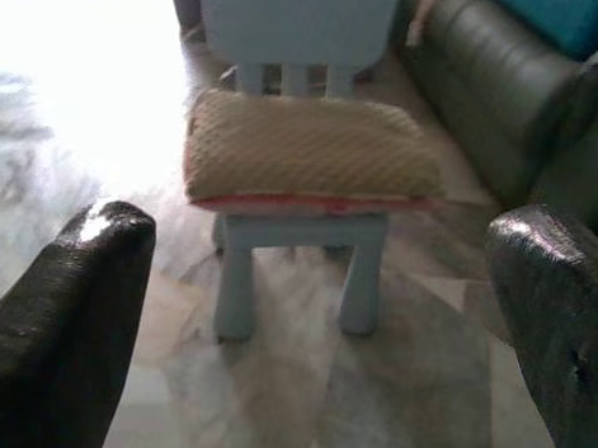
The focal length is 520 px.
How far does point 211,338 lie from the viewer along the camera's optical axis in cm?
106.8

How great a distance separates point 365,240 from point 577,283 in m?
0.873

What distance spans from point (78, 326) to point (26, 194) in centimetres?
144.7

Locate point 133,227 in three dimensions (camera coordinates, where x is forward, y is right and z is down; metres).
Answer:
(0.091, -0.029, 0.001)

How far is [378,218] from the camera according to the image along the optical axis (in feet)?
3.065

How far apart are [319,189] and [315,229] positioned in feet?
0.294

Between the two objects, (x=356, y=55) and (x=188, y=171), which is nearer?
(x=188, y=171)

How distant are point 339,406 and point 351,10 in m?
0.746

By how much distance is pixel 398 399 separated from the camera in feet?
3.317

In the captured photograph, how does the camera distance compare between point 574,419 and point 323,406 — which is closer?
point 574,419

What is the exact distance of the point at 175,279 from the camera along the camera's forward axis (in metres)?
1.176

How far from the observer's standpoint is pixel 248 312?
41.03 inches

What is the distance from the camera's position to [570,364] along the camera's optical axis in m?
0.077

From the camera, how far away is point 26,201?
1318 mm

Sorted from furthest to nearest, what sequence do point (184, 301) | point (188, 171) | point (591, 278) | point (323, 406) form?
point (184, 301) → point (323, 406) → point (188, 171) → point (591, 278)

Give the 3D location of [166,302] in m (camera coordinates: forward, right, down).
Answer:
(1.124, -0.285, 0.170)

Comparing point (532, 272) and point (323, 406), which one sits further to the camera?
point (323, 406)

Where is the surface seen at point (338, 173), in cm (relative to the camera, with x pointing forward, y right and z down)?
(85.5, 6.5, -8.3)

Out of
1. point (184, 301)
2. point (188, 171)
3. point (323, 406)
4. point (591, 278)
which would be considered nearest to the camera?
point (591, 278)

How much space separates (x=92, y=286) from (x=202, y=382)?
0.979m

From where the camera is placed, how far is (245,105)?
3.108 feet

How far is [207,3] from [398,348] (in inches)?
30.59

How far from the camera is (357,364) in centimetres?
105.7
